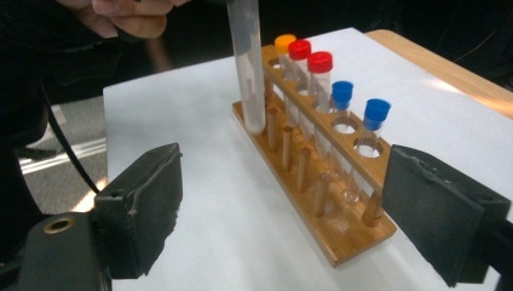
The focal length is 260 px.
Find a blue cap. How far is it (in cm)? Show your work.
Location: (343, 86)
Endpoints: (342, 81), (342, 109)
Apparent span = 109 - 81 = 28 px
Physical span ~ 2.2 cm
Depth = focal length * physical span / apparent span = 260 * 2.2 / 28 = 20.4 cm
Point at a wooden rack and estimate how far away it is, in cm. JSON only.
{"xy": [350, 227], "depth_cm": 23.7}
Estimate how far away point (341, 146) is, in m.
0.21
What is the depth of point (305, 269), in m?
0.23
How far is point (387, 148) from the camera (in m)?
0.21
